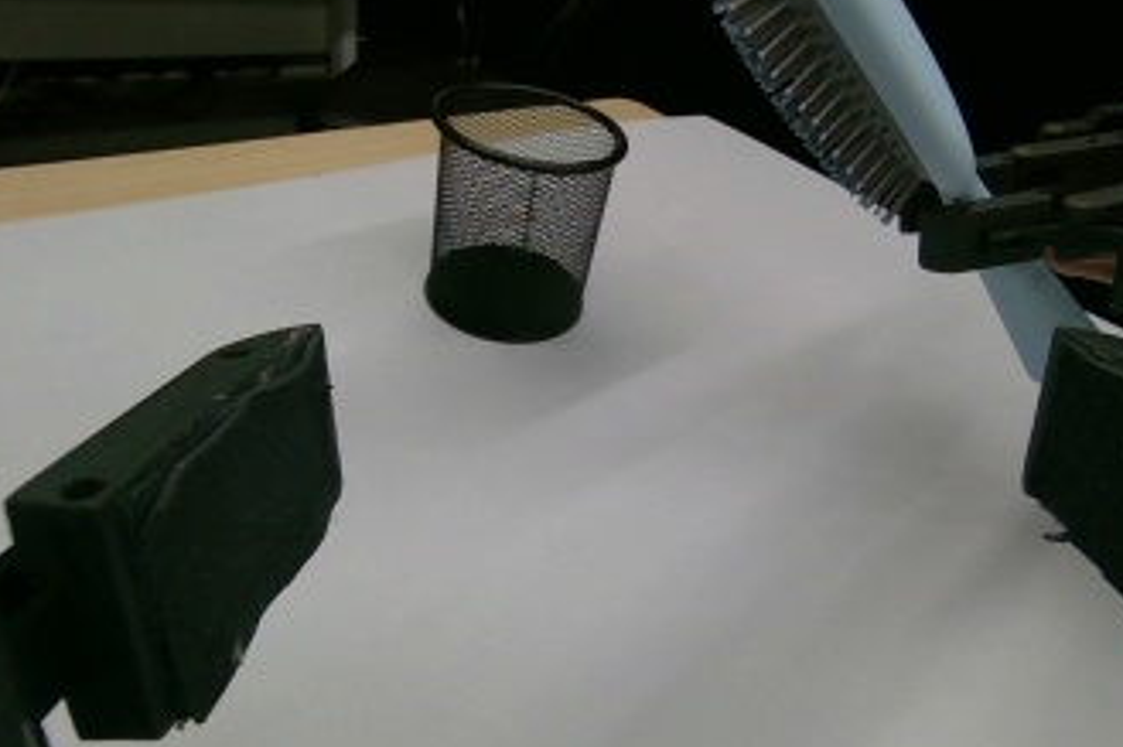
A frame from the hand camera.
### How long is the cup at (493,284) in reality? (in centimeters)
Approximately 12.4 cm.

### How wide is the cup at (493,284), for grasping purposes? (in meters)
Approximately 0.077 m.

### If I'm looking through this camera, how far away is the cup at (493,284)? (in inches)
Approximately 13.7 in.

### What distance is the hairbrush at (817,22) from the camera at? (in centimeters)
Approximately 21.1 cm.

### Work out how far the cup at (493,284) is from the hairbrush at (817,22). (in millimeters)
Approximately 191 mm.

